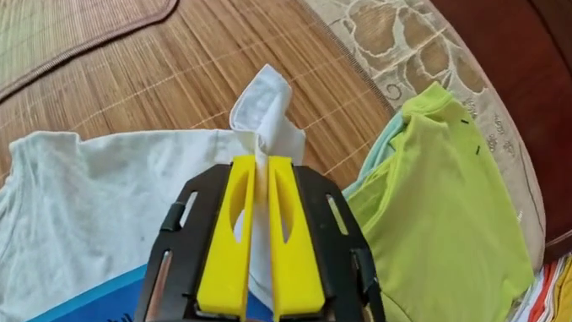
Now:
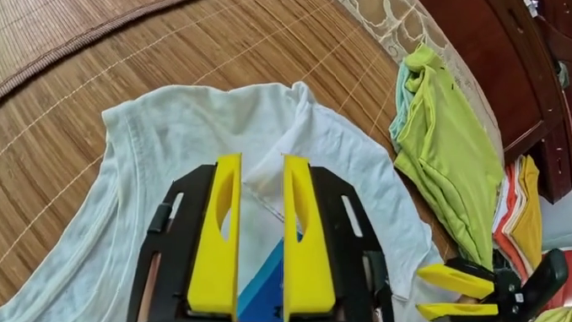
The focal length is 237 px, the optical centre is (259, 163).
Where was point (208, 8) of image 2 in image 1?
[129, 45]
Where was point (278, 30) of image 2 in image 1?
[199, 64]
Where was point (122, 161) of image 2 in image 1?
[14, 179]
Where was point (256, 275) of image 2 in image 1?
[69, 298]
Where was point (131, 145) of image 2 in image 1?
[19, 169]
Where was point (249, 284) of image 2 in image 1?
[63, 301]
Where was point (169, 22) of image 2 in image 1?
[87, 63]
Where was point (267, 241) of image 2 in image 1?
[82, 276]
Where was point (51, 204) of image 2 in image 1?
out of view
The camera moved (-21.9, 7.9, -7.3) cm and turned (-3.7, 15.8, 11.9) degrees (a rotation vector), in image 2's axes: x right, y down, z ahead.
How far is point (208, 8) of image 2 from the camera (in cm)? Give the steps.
Match in image 1: (129, 45)
Lens distortion: too large to triangulate
Depth: about 28.6 cm
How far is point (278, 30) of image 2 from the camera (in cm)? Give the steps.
Match in image 1: (199, 64)
Lens distortion: too large to triangulate
Depth: about 33.3 cm
